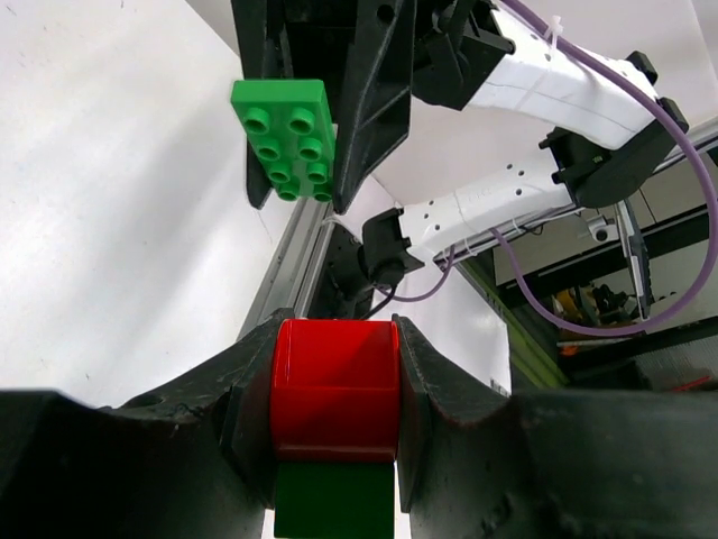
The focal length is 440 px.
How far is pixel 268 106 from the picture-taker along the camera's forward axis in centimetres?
15.2

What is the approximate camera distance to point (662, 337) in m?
3.748

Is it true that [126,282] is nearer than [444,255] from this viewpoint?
Yes

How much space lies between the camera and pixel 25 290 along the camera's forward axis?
1.162 feet

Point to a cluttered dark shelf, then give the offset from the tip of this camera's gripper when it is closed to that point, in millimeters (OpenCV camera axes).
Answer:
(606, 309), offset (2529, 348, 4312)

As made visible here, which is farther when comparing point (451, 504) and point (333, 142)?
point (333, 142)

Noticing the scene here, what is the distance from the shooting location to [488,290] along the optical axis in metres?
3.557

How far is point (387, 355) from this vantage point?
11.7 cm

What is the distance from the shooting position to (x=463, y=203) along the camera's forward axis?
52.1 centimetres

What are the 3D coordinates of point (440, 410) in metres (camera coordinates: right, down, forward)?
(0.013, 0.021, 0.068)

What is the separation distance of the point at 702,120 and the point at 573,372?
12.880 ft

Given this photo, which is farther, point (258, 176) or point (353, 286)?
point (353, 286)

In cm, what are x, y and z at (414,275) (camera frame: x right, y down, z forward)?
(10.7, 0.4, 85.5)

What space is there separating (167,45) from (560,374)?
4.313 metres

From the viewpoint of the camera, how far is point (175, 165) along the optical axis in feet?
1.715

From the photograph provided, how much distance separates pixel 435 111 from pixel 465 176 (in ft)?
0.475

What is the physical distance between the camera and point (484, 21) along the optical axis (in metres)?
0.313

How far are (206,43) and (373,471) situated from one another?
71.6cm
